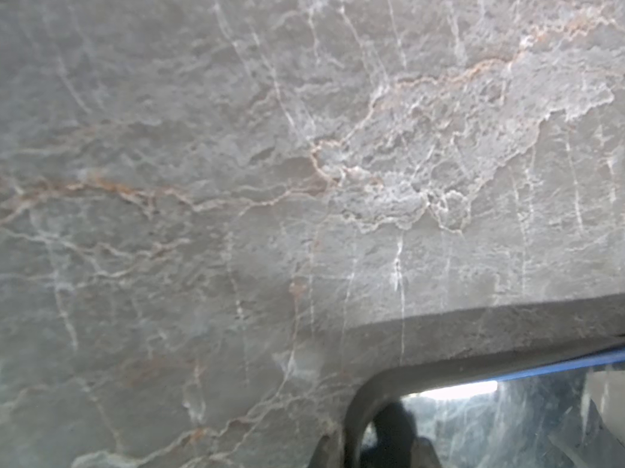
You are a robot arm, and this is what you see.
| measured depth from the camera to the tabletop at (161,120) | 8.8 centimeters. |
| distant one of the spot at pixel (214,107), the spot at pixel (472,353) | The spot at pixel (472,353). |
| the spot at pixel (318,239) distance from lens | 9.7 centimeters. |
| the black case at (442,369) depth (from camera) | 10.4 centimeters. |
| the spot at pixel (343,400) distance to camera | 10.3 centimeters. |
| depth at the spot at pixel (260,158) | 9.3 centimeters. |
